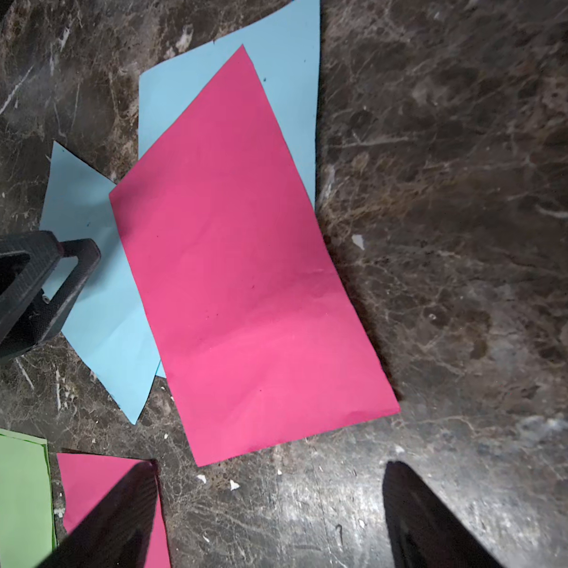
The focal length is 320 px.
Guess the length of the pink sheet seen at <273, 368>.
~8.2 inches

